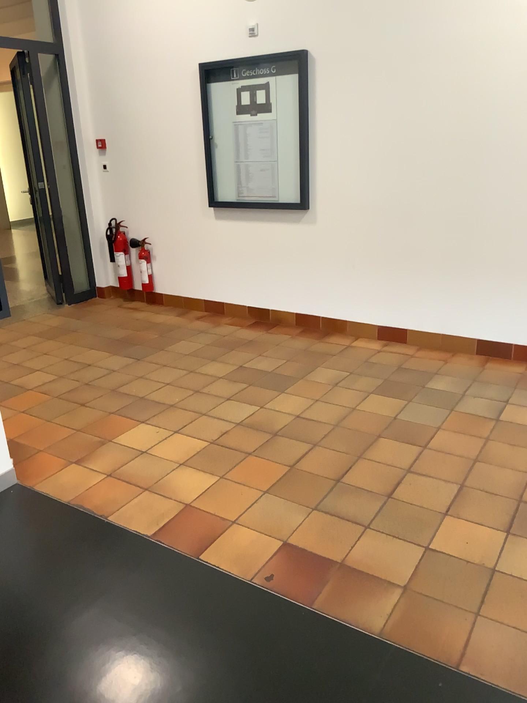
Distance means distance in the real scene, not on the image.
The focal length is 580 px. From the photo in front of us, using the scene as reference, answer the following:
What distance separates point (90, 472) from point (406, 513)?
1.50 meters

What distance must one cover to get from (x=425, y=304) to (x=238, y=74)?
231 centimetres

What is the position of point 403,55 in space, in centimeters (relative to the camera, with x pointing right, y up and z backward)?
(94, 193, -389)

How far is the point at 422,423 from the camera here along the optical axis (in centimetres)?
325

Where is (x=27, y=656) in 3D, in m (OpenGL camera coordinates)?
(-0.74, -0.98, -1.84)

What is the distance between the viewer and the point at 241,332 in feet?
15.7

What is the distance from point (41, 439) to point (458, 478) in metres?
2.17

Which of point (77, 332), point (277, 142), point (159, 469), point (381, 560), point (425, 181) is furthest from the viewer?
point (77, 332)

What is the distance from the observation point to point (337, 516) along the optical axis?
247 centimetres

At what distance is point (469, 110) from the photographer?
3.77 meters

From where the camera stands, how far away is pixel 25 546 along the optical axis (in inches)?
91.8

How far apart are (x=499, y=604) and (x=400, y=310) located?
2.76 metres

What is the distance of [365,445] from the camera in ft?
9.98

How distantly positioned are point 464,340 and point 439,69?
189cm

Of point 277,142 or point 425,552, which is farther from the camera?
point 277,142

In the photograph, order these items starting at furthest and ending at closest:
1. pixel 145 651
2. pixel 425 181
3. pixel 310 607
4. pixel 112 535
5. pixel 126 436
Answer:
pixel 425 181 → pixel 126 436 → pixel 112 535 → pixel 310 607 → pixel 145 651

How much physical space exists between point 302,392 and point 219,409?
21.5 inches

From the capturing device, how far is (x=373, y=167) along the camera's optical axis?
4.23 m

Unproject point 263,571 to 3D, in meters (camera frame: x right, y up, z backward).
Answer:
(0.00, -0.84, -2.17)

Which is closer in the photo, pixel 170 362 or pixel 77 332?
pixel 170 362

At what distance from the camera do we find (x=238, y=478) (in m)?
2.79

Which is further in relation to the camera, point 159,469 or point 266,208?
point 266,208

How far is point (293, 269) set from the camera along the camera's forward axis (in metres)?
4.87
